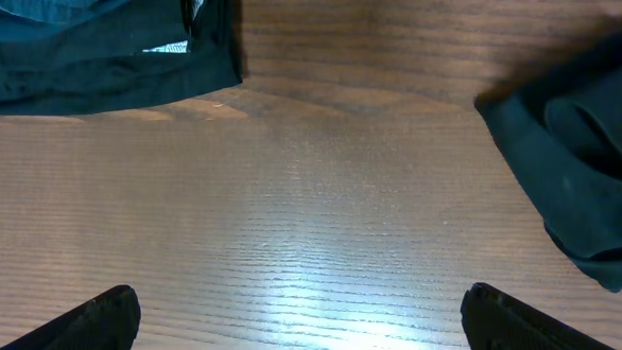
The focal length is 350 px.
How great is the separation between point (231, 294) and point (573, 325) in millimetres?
258

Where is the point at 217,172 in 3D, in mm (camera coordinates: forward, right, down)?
(268, -73, -2)

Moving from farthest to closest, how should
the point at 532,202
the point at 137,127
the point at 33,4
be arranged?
the point at 137,127 > the point at 532,202 > the point at 33,4

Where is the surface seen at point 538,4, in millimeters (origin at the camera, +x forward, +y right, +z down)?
(251, 163, -122)

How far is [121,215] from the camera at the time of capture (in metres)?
0.27

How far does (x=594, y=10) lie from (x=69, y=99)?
39.3 cm

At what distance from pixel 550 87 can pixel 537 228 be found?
101 mm

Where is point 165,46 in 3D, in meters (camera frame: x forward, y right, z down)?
(0.236, -0.101, -0.089)

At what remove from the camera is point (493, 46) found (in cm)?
25.3

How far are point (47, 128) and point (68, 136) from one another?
2.0 cm

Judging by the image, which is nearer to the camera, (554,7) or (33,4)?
(33,4)

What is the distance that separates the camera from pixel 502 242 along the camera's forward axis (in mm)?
257

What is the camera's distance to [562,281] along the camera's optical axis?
25.5 centimetres

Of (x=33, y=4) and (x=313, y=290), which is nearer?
(x=33, y=4)

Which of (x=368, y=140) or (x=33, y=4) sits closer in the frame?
(x=33, y=4)

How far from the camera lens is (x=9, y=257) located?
0.28 metres

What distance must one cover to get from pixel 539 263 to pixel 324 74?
213 mm

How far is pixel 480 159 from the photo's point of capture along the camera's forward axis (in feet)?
0.84

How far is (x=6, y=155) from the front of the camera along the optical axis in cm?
27.9

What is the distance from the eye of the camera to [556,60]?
251 mm

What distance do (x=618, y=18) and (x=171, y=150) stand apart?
339mm

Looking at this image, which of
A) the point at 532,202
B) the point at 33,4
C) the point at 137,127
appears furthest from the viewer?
the point at 137,127

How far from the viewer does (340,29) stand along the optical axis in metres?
0.26
